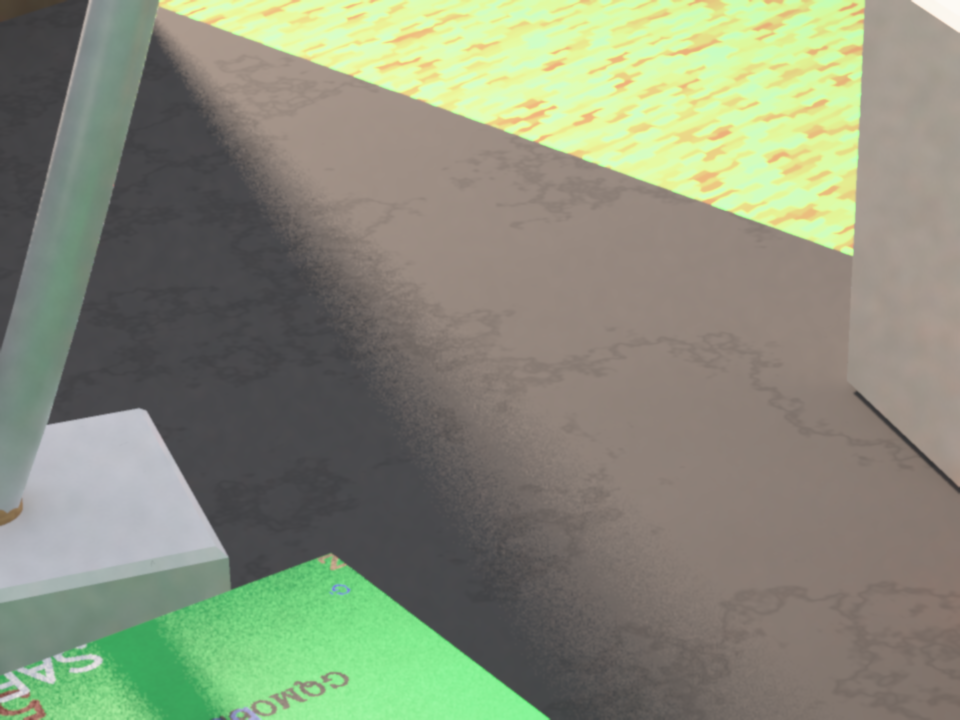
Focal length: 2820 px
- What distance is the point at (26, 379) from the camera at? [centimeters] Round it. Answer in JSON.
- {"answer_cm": 56}
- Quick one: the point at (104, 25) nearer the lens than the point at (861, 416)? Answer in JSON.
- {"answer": true}
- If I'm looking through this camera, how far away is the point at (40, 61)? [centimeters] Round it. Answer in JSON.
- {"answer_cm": 89}
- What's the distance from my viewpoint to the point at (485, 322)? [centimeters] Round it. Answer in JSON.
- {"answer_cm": 72}
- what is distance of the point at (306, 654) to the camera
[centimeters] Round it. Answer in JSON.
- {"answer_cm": 51}
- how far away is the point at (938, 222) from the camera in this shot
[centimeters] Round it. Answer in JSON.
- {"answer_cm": 62}
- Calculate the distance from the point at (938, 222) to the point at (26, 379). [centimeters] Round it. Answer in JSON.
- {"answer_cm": 20}
